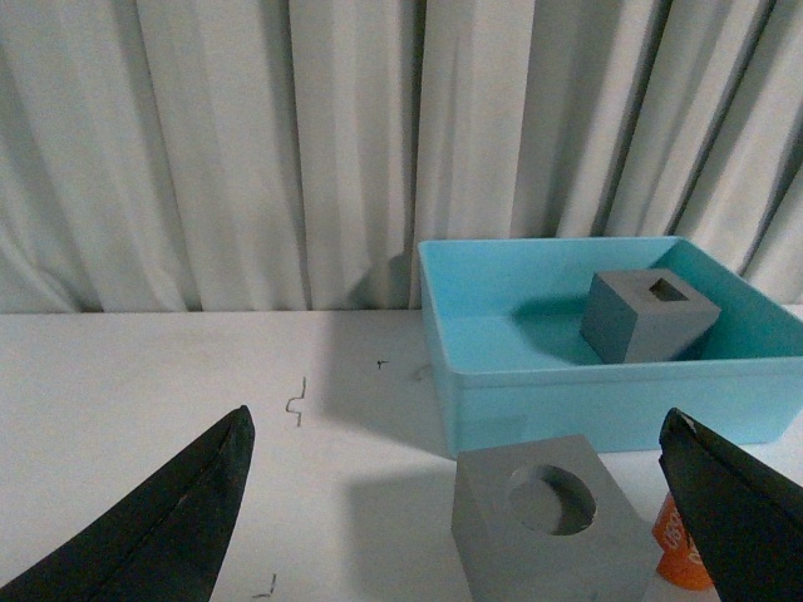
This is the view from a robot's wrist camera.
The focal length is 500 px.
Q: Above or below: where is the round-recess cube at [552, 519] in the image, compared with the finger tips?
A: below
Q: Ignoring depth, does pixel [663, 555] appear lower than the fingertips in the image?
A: yes
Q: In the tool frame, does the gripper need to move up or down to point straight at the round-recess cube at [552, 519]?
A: down
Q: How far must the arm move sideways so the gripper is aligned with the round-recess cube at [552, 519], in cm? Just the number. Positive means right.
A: +8.2
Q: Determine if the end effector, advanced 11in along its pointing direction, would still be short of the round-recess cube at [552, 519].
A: no
